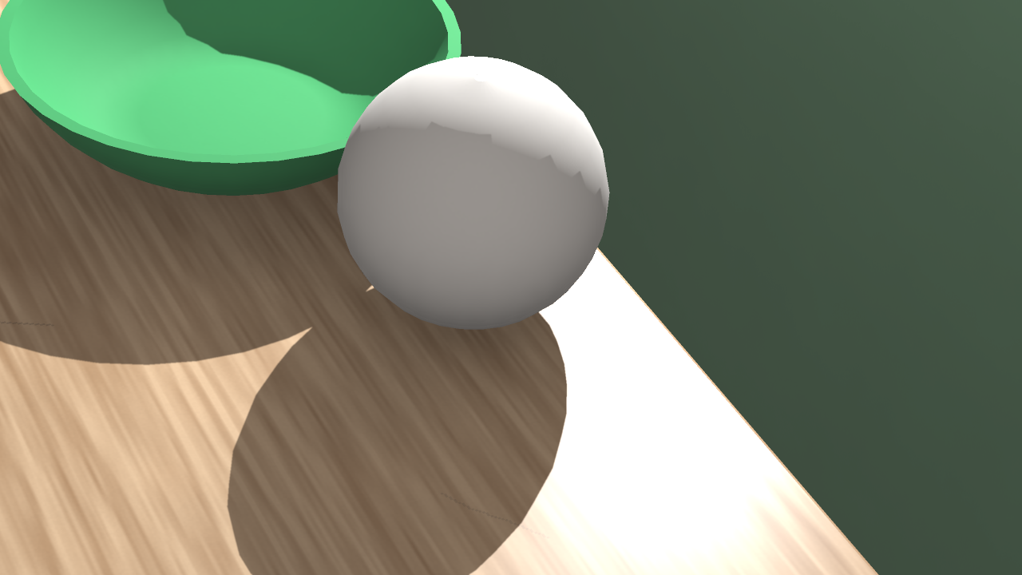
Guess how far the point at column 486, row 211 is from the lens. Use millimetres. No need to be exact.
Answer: 411 mm.
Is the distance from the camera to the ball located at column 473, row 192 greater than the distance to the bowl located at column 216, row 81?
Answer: No.
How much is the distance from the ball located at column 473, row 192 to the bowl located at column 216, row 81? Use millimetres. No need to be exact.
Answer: 123 mm.
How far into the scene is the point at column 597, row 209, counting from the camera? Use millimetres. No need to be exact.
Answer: 427 mm.
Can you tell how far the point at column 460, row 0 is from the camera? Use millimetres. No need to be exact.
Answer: 1216 mm.
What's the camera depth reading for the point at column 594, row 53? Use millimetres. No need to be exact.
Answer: 1080 mm.
